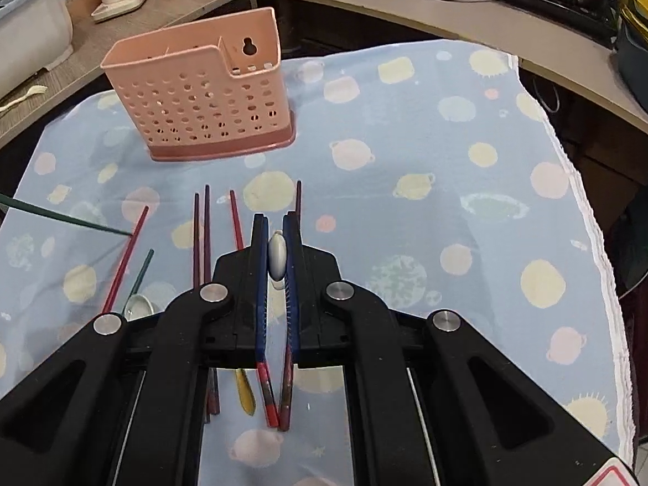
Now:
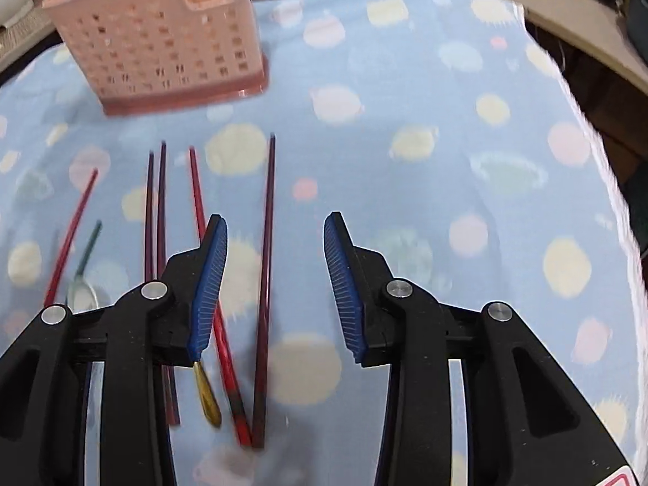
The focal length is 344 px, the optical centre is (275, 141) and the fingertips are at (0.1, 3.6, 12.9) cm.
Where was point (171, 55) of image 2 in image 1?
[214, 114]
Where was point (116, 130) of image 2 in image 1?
[164, 173]
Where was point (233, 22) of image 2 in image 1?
[267, 88]
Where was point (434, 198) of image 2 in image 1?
[430, 229]
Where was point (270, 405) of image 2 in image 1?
[295, 395]
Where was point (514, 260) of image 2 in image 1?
[495, 279]
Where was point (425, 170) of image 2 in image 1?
[423, 206]
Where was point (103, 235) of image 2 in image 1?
[155, 260]
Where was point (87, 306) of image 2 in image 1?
[142, 315]
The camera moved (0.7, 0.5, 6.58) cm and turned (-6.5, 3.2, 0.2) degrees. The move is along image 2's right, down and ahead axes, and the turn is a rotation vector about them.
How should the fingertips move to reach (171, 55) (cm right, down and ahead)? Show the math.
Match in image 1: (214, 114)
Lens distortion: too large to triangulate
Depth by eye ≈ 29.0 cm
Right of the camera ≈ -9.3 cm
Down from the camera ≈ -7.7 cm
Offset = (right, down, depth) − fingertips = (-9.3, -7.7, 29.0) − (0.1, 3.6, 12.9) = (-9.4, -11.3, 16.1) cm
Between the fingers? no
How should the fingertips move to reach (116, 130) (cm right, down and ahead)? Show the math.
Match in image 1: (164, 173)
Lens distortion: too large to triangulate
Depth by eye ≈ 33.1 cm
Right of the camera ≈ -16.6 cm
Down from the camera ≈ -1.1 cm
Offset = (right, down, depth) − fingertips = (-16.6, -1.1, 33.1) − (0.1, 3.6, 12.9) = (-16.7, -4.7, 20.2) cm
Between the fingers? no
